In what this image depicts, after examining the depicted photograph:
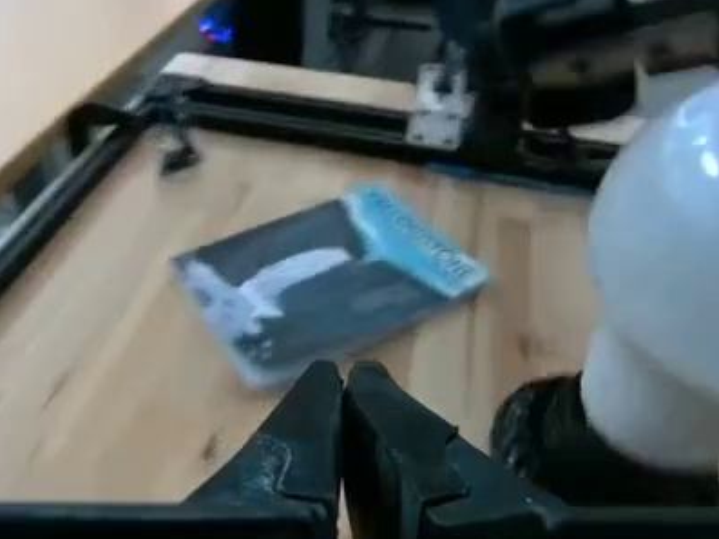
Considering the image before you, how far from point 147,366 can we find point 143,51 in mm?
602

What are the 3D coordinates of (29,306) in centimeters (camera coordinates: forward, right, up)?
(42.8, -25.6, -2.9)

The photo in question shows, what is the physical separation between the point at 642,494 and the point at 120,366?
355 mm

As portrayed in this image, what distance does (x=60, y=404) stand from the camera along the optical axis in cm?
37.0

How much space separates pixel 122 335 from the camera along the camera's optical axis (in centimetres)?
41.8

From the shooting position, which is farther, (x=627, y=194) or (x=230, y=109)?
(x=230, y=109)

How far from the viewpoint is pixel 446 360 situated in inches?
17.14

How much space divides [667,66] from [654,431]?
0.109 metres

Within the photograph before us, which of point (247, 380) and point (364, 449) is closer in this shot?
point (364, 449)

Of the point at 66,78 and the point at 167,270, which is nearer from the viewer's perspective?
the point at 167,270

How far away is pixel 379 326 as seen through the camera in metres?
0.445

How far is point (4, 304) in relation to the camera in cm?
42.6

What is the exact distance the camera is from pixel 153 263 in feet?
1.572

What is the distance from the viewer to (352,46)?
2273 mm

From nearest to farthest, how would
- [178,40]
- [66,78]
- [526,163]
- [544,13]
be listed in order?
[544,13] → [526,163] → [66,78] → [178,40]

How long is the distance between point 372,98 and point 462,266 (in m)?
0.304

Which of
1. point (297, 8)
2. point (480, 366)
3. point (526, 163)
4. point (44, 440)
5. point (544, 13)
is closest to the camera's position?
point (544, 13)

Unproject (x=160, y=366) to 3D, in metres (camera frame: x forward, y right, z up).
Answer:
(0.403, -0.142, -0.069)

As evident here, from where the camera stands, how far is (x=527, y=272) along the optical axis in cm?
51.8

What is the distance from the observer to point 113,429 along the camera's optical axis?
0.362 metres

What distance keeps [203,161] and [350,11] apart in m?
1.799

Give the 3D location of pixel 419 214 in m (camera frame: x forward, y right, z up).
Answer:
(0.563, 0.054, 0.051)

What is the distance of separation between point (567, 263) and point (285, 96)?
0.357 metres
